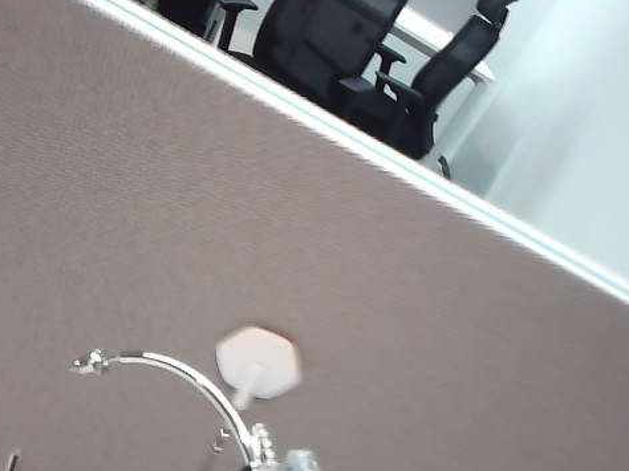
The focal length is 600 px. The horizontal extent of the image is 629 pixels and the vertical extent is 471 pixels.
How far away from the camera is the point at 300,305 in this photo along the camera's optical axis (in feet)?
0.72

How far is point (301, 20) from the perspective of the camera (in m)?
2.44

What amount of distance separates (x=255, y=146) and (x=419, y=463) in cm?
14.5

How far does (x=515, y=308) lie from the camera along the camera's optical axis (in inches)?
8.28

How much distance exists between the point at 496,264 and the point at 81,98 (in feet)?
0.48

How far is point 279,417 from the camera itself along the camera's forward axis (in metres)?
0.24

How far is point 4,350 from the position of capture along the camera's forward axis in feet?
0.80

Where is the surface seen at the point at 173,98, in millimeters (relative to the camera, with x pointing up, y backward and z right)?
(43, -191, -44)

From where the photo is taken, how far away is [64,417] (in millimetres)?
257

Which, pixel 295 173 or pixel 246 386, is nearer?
pixel 295 173

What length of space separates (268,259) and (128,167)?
56 mm

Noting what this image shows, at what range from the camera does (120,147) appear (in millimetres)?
200

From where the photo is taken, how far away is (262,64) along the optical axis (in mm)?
2527

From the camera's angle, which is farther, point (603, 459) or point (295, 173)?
point (603, 459)

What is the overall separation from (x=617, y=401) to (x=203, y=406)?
0.524ft

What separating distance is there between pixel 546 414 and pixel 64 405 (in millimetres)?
194

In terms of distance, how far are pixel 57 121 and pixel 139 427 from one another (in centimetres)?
13.1

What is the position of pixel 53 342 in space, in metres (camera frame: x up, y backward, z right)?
(-0.042, -0.240, -0.102)

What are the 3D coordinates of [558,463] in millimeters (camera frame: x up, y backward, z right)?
(-91, -238, 97)

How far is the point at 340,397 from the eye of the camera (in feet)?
0.77
